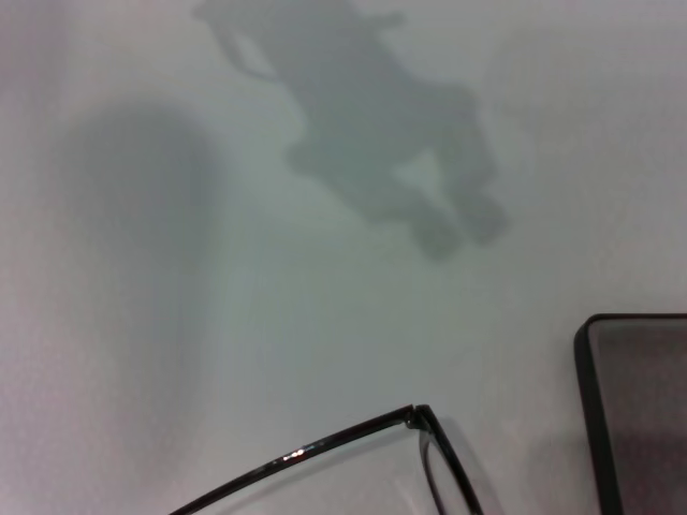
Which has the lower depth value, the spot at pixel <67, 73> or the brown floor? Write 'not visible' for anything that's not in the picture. not visible
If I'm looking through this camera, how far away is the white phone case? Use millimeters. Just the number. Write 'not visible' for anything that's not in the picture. not visible
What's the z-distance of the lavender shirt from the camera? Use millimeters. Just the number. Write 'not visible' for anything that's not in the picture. not visible
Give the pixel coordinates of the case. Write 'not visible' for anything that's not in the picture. <645, 408>
